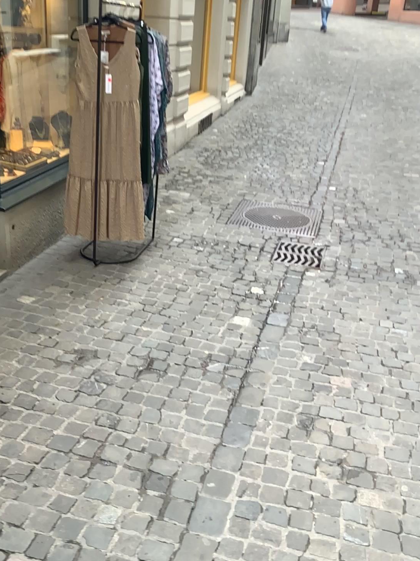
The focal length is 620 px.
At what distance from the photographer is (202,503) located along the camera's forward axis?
227 centimetres

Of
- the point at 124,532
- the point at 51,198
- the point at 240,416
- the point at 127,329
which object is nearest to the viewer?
the point at 124,532

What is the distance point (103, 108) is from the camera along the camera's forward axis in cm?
397

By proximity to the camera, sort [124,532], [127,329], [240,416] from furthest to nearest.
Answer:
[127,329], [240,416], [124,532]

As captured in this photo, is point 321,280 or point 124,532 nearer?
point 124,532

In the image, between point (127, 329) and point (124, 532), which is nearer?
point (124, 532)

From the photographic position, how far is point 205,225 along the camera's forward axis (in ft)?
16.2

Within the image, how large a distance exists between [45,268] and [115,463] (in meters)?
2.10

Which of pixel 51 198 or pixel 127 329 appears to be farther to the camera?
pixel 51 198

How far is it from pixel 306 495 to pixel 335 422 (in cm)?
55

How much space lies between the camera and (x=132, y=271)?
421 centimetres

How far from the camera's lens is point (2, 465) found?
234cm

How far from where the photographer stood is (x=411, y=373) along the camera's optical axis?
331 centimetres

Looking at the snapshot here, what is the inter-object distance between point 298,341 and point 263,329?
217 mm

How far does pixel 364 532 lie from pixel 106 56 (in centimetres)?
308

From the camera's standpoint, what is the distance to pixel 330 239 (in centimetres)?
489

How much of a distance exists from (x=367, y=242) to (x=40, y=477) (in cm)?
341

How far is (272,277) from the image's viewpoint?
14.2ft

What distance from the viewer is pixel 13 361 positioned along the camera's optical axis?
306 centimetres

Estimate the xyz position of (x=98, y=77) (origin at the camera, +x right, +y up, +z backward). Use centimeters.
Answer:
(-71, 129, -389)

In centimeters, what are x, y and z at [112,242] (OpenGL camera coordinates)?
(-68, 27, -428)

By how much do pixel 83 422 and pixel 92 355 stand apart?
1.89 ft

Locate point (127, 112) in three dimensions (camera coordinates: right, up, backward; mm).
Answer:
(-547, 1111, -4029)
